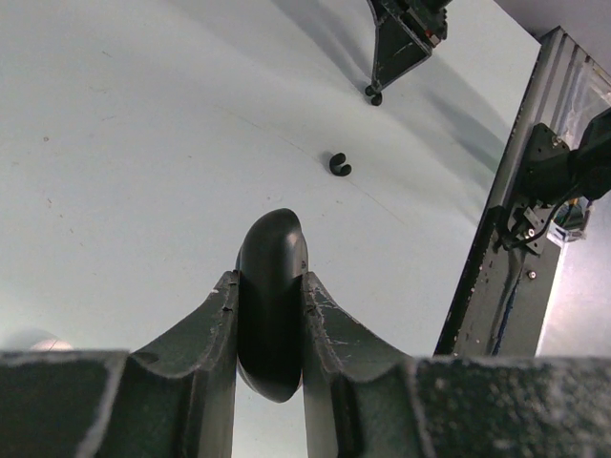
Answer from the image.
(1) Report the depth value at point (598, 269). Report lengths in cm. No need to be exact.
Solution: 63 cm
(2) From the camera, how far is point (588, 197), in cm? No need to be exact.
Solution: 52 cm
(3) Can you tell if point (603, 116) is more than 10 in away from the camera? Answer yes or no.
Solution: yes
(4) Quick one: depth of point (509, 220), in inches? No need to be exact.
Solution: 22 in
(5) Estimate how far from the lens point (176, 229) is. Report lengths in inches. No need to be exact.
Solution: 15 in
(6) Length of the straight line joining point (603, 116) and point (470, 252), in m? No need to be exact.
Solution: 0.22 m
